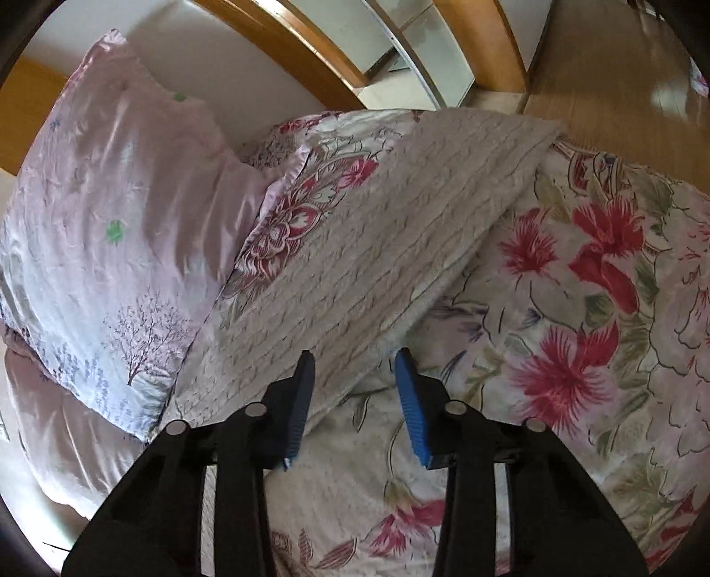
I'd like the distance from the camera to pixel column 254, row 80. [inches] 12 in or so.
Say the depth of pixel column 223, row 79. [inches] It's 11 in away.
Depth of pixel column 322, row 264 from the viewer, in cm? Roughly 18 cm.
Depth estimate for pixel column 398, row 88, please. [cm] Around 150 cm.
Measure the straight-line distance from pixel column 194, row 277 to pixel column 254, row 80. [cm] approx 32 cm
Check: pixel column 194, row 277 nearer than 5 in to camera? No.
